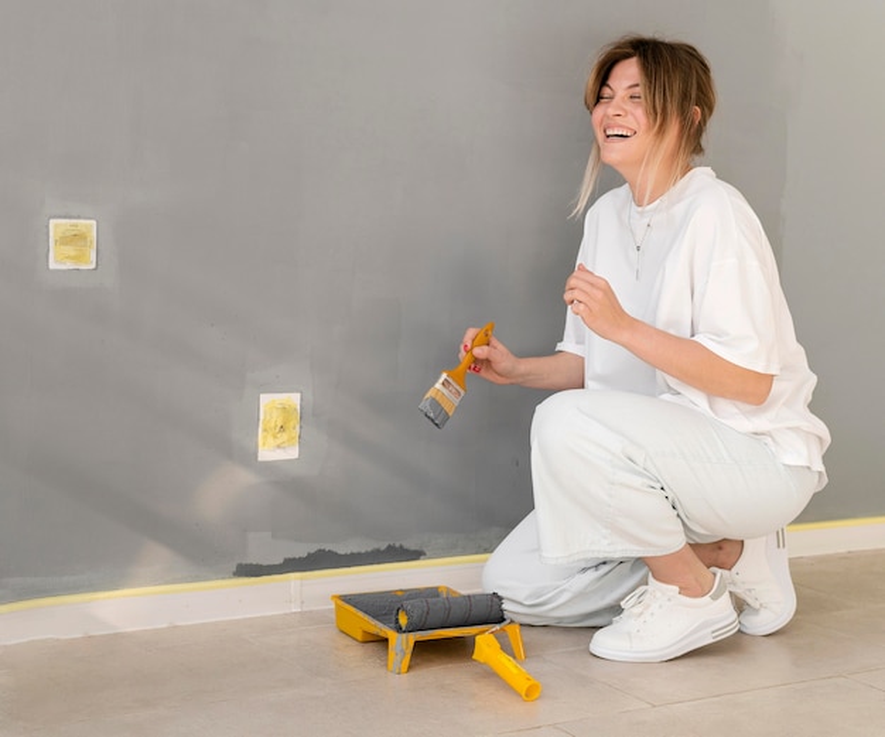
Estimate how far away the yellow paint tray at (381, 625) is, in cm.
198.5
